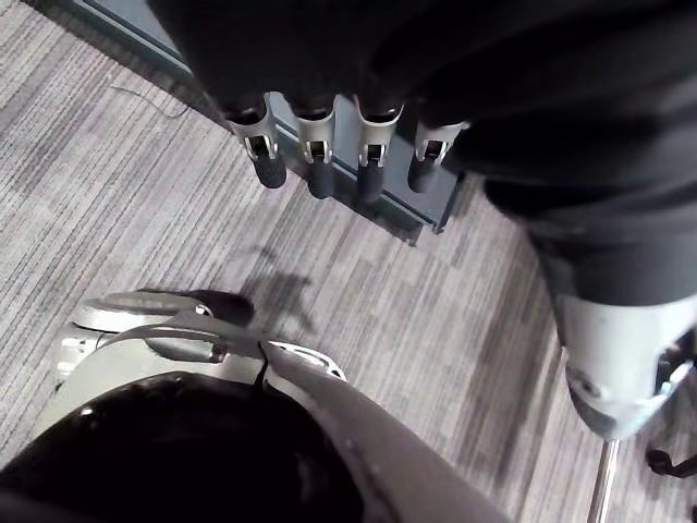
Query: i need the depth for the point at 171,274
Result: Approximately 537 mm
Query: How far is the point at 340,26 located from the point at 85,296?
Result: Approximately 599 mm
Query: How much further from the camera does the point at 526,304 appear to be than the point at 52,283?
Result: Approximately 293 mm
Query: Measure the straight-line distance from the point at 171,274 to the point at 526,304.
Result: Approximately 742 mm
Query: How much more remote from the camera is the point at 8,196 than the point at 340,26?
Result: Approximately 406 mm
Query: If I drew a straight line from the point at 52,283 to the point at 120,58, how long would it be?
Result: Approximately 369 mm
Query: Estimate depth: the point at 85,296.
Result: Approximately 496 mm
